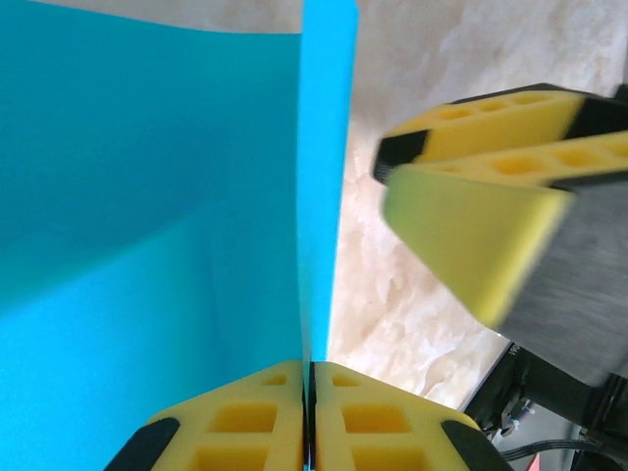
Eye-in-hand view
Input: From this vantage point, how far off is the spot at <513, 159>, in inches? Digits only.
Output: 3.5
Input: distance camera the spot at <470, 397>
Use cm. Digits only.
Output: 33.0
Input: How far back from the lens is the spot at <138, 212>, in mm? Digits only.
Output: 114
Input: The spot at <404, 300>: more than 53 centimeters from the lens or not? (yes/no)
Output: No.
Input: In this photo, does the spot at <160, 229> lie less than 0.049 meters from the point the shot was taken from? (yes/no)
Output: No.
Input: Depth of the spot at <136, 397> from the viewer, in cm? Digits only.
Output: 12.8
